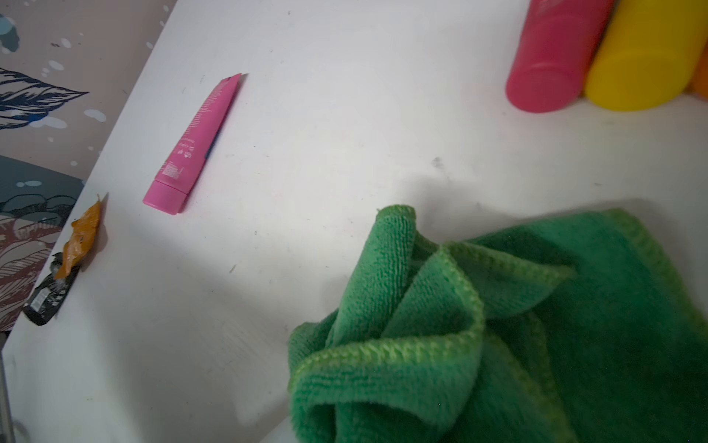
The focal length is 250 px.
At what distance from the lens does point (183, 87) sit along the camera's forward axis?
0.310 m

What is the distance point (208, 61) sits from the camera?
28.7 centimetres

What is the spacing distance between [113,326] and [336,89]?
0.292m

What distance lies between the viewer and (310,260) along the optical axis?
0.138m

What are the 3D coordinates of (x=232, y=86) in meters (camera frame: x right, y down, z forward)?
(-0.113, -0.117, 0.230)

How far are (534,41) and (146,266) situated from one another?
31.6cm

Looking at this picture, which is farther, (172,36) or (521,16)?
(172,36)

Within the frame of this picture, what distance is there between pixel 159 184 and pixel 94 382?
188mm

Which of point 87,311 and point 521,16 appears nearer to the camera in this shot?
point 521,16

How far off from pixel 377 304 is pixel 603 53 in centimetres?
11.1

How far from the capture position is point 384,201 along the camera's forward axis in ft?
0.404

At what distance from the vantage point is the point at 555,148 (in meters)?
0.094

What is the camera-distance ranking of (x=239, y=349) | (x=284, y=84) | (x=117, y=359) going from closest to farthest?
1. (x=239, y=349)
2. (x=284, y=84)
3. (x=117, y=359)

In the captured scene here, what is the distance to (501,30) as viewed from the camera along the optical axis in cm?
11.5

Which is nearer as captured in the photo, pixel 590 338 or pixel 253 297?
pixel 590 338

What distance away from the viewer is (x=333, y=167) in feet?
0.472

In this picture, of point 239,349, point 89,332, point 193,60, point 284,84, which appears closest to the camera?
point 239,349

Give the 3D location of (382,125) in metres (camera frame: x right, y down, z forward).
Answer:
(0.015, -0.048, 0.134)

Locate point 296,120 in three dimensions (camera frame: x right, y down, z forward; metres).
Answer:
(-0.039, -0.065, 0.171)

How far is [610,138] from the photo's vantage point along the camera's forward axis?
8.7 cm

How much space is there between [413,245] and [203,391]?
0.563 ft

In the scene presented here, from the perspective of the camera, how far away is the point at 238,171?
19.3 cm

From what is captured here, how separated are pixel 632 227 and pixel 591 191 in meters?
0.024
